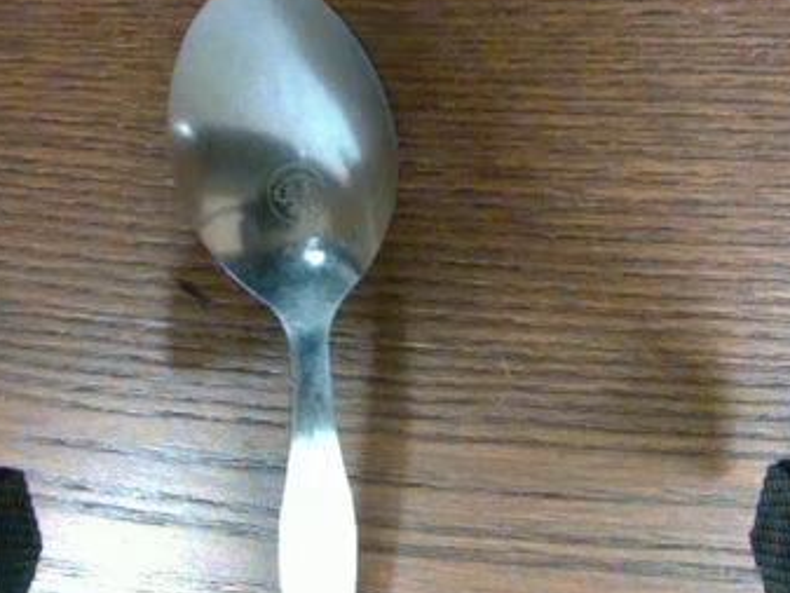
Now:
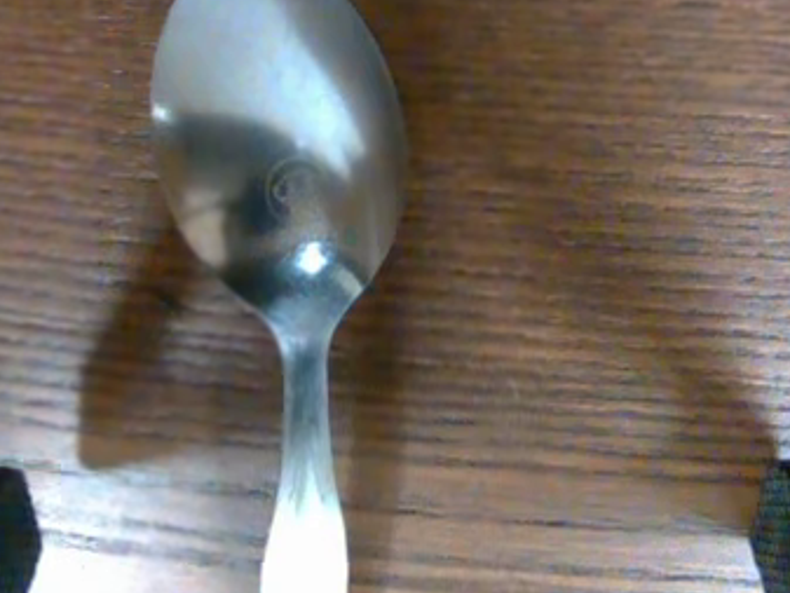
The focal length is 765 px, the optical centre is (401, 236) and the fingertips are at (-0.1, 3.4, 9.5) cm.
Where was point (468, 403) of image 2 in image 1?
[465, 384]
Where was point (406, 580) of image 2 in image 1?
[415, 548]
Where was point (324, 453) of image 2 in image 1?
[330, 429]
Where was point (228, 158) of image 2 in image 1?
[237, 166]
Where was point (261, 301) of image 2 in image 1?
[269, 292]
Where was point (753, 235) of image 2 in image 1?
[722, 223]
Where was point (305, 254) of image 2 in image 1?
[307, 250]
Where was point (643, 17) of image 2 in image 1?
[610, 26]
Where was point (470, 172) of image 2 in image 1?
[458, 172]
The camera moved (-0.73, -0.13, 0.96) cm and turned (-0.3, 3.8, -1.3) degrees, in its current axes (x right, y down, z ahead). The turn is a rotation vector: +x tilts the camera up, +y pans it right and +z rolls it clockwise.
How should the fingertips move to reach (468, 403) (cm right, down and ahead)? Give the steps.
Match in image 1: (465, 384)
Lens distortion: small
With the camera's turn undone = (465, 384) rotated by (0.3, -3.8, 1.3) degrees = (411, 380)
Shift in x = 411 - 468 = -57 px
Pixels from centre = 411 - 401 = 10 px
Depth = (focal length × move right - pixels from centre × move ahead) / shift = (765 × (-0.73) - 10 × 0.96) / (-57) = (-558.45 - 9.6) / (-57) = -568.05 / (-57) = 10.0 cm
Right of the camera = (x - centre x) × depth / focal length = (468 - 401) × 10.0 / 765 = 0.9 cm
Down from the camera = (y - centre y) × depth / focal length = (403 - 236) × 10.0 / 765 = 2.2 cm
Offset = (right, down, depth) - fingertips = (0.9, 2.2, 10.0) - (-0.1, 3.4, 9.5) = (1.0, -1.2, 0.5) cm
Is that point where the fingertips would close? maybe
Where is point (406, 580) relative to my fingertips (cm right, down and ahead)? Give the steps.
Match in image 1: (415, 548)
Lens distortion: small
With the camera's turn undone = (415, 548) rotated by (0.3, -3.8, 1.3) degrees = (357, 543)
Shift in x = 357 - 406 = -49 px
Pixels from centre = 357 - 401 = -44 px
Depth = (focal length × move right - pixels from centre × move ahead) / shift = (765 × (-0.73) - (-44) × 0.96) / (-49) = (-558.45 - (-42.24)) / (-49) = -516.21 / (-49) = 10.5 cm
Right of the camera = (x - centre x) × depth / focal length = (406 - 401) × 10.5 / 765 = 0.1 cm
Down from the camera = (y - centre y) × depth / focal length = (580 - 236) × 10.5 / 765 = 4.7 cm
Offset = (right, down, depth) - fingertips = (0.1, 4.7, 10.5) - (-0.1, 3.4, 9.5) = (0.2, 1.3, 1.0) cm
Is that point where the fingertips would close? maybe
